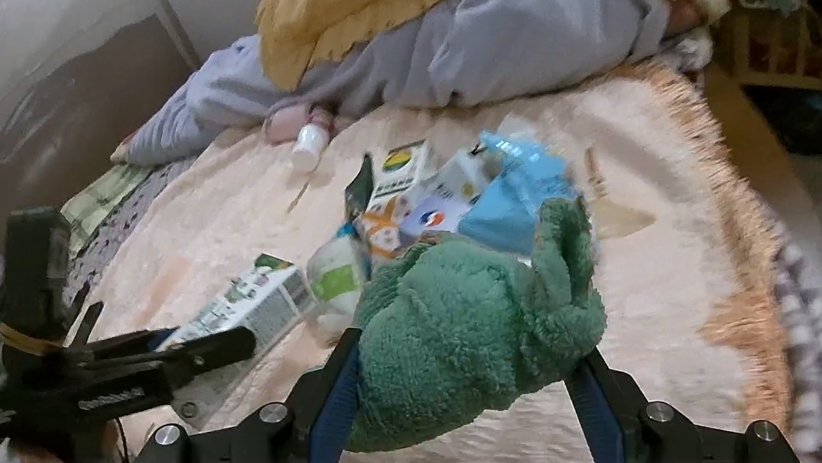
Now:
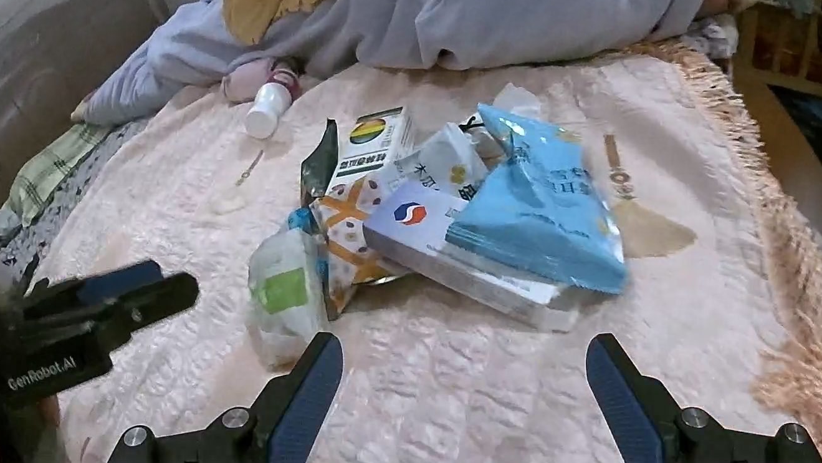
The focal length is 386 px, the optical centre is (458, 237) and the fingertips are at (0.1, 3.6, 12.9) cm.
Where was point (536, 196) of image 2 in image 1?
[521, 197]
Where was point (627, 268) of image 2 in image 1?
[597, 246]
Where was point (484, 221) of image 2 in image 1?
[485, 217]
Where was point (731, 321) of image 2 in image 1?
[684, 279]
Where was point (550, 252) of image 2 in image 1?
[534, 236]
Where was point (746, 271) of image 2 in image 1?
[699, 242]
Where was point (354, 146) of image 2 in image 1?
[387, 173]
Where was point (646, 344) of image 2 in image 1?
[610, 300]
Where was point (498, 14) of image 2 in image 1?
[494, 58]
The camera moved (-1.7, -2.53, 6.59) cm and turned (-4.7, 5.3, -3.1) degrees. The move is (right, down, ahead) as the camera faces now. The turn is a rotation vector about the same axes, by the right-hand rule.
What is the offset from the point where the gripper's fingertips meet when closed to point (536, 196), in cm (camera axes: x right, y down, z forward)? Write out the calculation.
In image 1: (521, 197)
Lens distortion: small
With the camera's turn undone = (521, 197) rotated by (4.7, -5.3, 3.1) degrees = (488, 168)
Disparity in x = 488 - 536 = -48 px
Pixels from centre = 488 - 458 = 30 px
Depth = (focal length * move right - pixels from centre * move ahead) / disparity = (386 * (-1.7) - 30 * 6.59) / (-48) = (-656.2 - 197.7) / (-48) = -853.9 / (-48) = 17.8 cm
Right of the camera = (x - centre x) * depth / focal length = (536 - 458) * 17.8 / 386 = 3.6 cm
Down from the camera = (y - centre y) * depth / focal length = (196 - 237) * 17.8 / 386 = -1.9 cm
From the fingertips = (right, down, depth) - fingertips = (3.6, -1.9, 17.8) - (0.1, 3.6, 12.9) = (3.5, -5.5, 4.9) cm
Would the fingertips close on that exact spot? no
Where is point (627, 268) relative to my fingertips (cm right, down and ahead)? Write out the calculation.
In image 1: (597, 246)
Lens distortion: small
With the camera's turn undone = (597, 246) rotated by (4.7, -5.3, 3.1) degrees = (558, 221)
Disparity in x = 558 - 627 = -69 px
Pixels from centre = 558 - 458 = 100 px
Depth = (focal length * move right - pixels from centre * move ahead) / disparity = (386 * (-1.7) - 100 * 6.59) / (-69) = (-656.2 - 659) / (-69) = -1315.2 / (-69) = 19.1 cm
Right of the camera: about 9.0 cm
Down from the camera: about 1.6 cm
From the fingertips = (right, down, depth) - fingertips = (9.0, 1.6, 19.1) - (0.1, 3.6, 12.9) = (8.9, -2.0, 6.2) cm
Would the fingertips close on that exact spot? no
